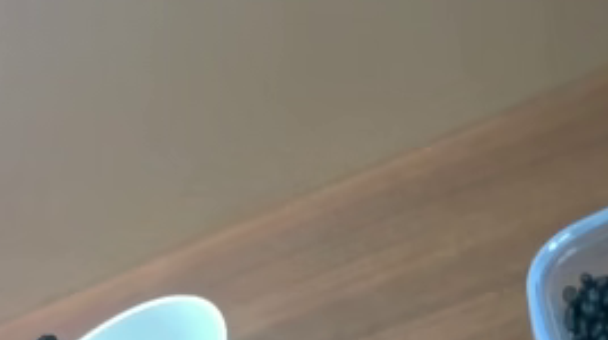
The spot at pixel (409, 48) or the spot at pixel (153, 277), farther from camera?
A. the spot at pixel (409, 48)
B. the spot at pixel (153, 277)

B.

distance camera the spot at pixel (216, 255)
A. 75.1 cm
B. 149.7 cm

A.

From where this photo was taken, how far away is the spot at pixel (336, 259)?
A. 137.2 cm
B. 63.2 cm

B.

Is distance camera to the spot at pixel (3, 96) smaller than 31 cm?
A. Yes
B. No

B.

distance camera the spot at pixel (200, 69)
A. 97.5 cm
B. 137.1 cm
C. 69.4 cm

C.

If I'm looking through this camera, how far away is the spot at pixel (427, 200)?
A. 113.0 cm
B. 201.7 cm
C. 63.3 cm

C.

